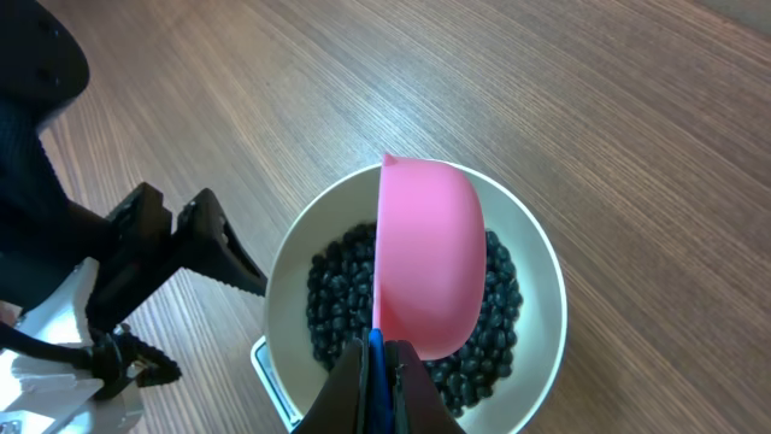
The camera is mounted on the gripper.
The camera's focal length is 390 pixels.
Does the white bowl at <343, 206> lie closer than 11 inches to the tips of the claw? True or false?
true
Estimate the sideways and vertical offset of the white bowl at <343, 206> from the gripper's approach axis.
left by 1.0 inches and down by 1.2 inches
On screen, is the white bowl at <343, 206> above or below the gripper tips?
above
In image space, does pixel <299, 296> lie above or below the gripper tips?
above
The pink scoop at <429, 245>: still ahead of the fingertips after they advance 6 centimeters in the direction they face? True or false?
false
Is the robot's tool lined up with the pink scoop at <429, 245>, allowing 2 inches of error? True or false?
true
